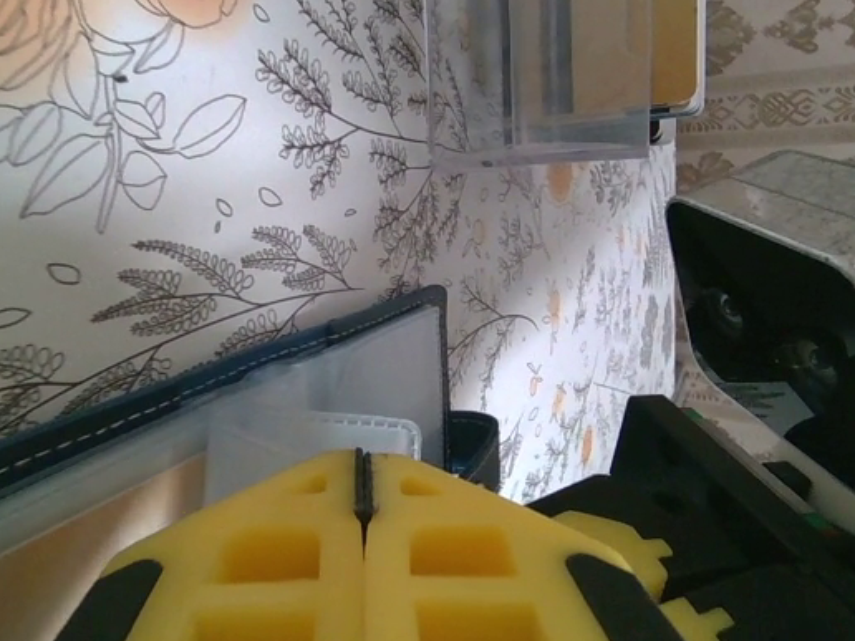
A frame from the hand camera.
What sign is the card holder at (63, 444)'s horizontal offset from centre if rightward counts as positive, positive or negative?
negative
Suppose the image is cut in two down the middle and only the left piece is saved. Is the part of the table cover at (14, 216) in the saved piece?
yes
